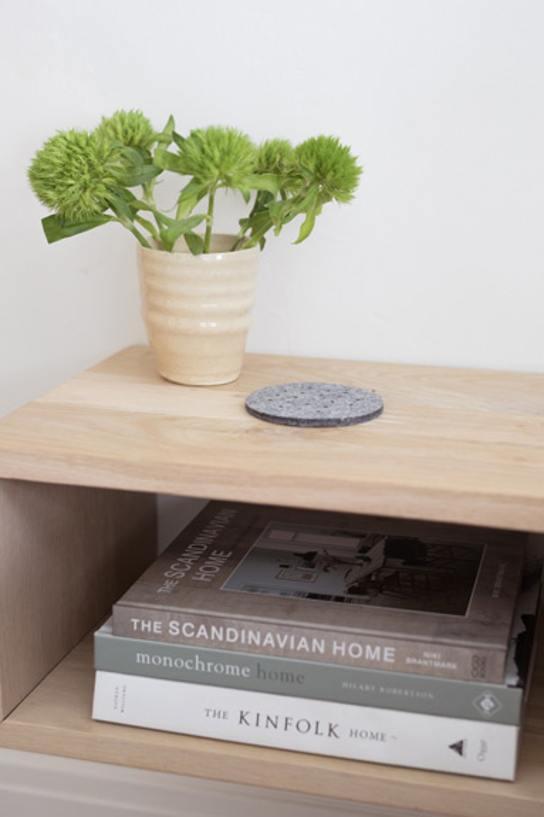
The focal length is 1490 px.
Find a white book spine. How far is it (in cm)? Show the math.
Location: (310, 726)
Edges: (97, 696), (514, 756)
Size in the image = √((514 - 97)² + (756 - 696)²) = 421 px
Physical size ≈ 28.6 cm
Distance from the camera = focal length · physical size / size in the image = 1490 · 28.6 / 421 = 101.2 cm
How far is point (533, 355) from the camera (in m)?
1.206
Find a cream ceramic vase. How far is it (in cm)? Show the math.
Location: (198, 310)
Edges: (196, 384), (215, 236)
Size in the image = √((215 - 196)² + (384 - 236)²) = 149 px
Physical size ≈ 11.1 cm
Distance from the camera = focal length · physical size / size in the image = 1490 · 11.1 / 149 = 111.0 cm
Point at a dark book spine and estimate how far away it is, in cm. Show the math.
Location: (310, 644)
Edges: (114, 618), (503, 667)
Size in the image = √((503 - 114)² + (667 - 618)²) = 392 px
Physical size ≈ 26.5 cm
Distance from the camera = focal length · physical size / size in the image = 1490 · 26.5 / 392 = 100.7 cm
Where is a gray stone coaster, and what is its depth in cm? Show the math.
Location: (314, 405)
Edges: (246, 404), (382, 405)
Size in the image = √((382 - 246)² + (405 - 404)²) = 136 px
Physical size ≈ 9.8 cm
Distance from the camera = focal length · physical size / size in the image = 1490 · 9.8 / 136 = 107.4 cm
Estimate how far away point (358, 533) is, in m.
1.153
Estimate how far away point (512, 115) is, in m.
1.152
